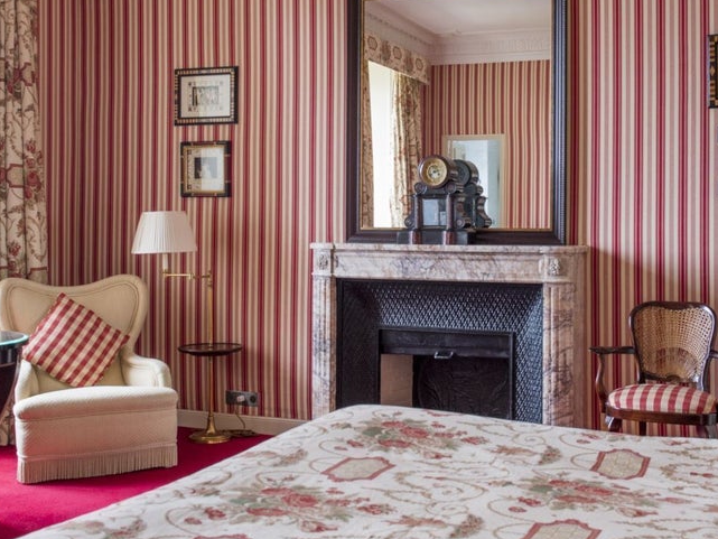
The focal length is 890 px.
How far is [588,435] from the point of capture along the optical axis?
2.30 m

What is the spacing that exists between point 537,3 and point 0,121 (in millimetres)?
2979

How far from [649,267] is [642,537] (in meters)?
3.12

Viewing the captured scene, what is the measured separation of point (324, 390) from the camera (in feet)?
16.1

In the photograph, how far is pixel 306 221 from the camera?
5.16 m

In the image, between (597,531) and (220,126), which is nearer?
(597,531)

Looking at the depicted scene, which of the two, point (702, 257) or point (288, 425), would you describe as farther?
point (288, 425)

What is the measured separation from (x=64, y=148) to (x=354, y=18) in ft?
6.59

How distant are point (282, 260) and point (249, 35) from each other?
4.46ft

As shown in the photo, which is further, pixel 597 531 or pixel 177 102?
pixel 177 102

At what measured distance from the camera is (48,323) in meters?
4.67

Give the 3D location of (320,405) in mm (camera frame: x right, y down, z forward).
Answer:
(-206, 738, 4920)

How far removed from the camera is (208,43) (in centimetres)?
539

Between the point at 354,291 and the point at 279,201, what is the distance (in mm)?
748

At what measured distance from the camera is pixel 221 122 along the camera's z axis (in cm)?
536

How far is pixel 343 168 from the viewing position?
506cm

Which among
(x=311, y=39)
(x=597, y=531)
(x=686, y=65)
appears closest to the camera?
(x=597, y=531)

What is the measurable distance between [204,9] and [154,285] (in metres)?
1.71

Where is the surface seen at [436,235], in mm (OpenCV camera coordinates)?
(419, -182, 4795)

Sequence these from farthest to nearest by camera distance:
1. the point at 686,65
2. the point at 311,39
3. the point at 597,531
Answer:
1. the point at 311,39
2. the point at 686,65
3. the point at 597,531

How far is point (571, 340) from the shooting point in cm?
443

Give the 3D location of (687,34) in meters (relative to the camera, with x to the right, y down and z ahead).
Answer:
(1.64, -1.17, 4.32)

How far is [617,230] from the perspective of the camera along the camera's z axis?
450 cm
